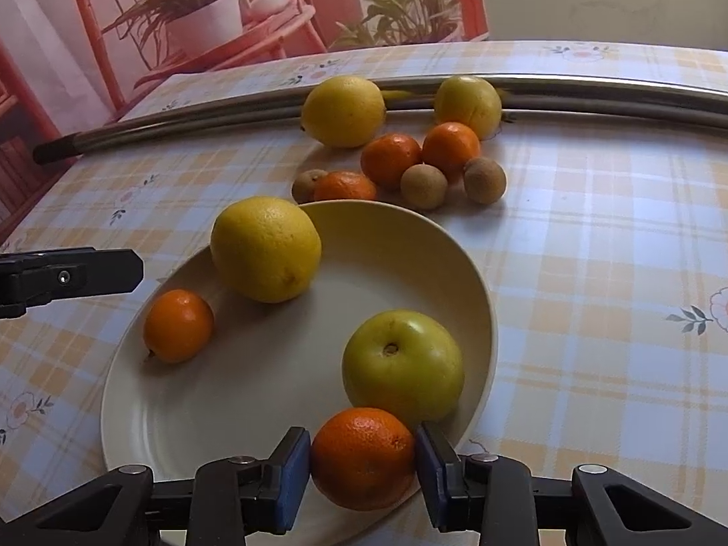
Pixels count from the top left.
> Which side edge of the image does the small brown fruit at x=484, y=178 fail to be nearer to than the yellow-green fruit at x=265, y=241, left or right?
left
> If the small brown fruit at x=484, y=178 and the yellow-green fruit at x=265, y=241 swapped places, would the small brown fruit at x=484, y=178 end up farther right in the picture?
no
